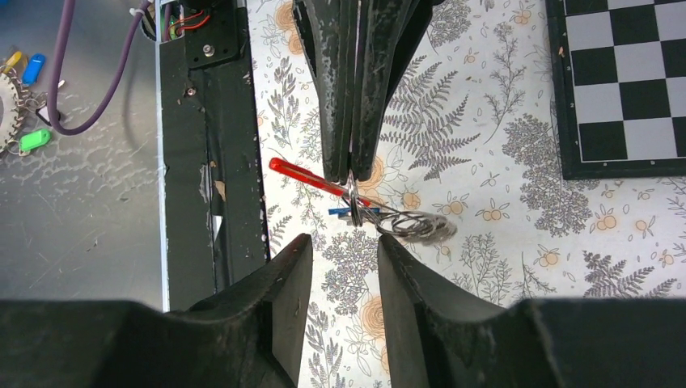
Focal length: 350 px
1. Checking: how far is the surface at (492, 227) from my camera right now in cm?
about 32.9 cm
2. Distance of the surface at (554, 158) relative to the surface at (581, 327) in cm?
about 34.7 cm
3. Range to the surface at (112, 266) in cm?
about 40.9 cm
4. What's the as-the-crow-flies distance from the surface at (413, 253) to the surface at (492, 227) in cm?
about 7.8 cm
